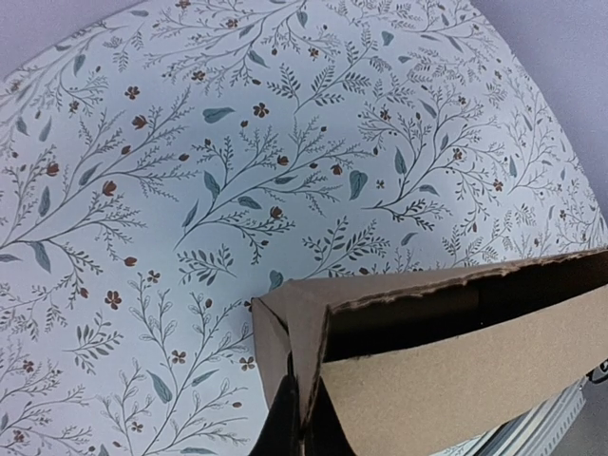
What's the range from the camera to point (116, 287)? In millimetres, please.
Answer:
~259 millimetres
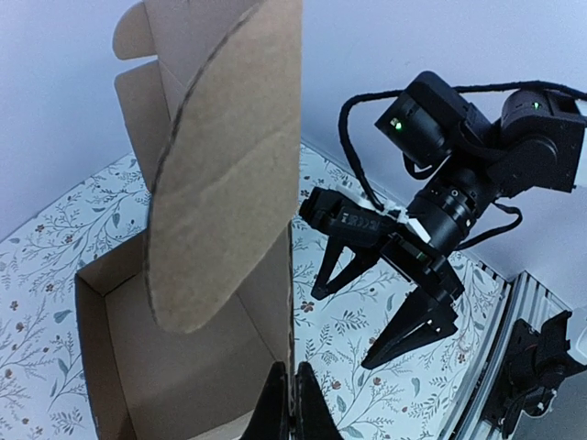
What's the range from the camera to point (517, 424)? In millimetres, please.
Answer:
~317 millimetres
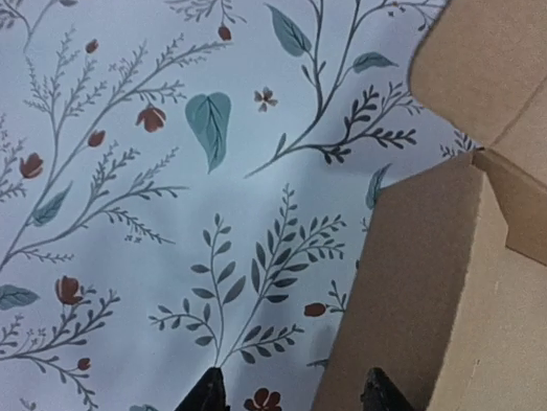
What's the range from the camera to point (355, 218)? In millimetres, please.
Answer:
~155 millimetres
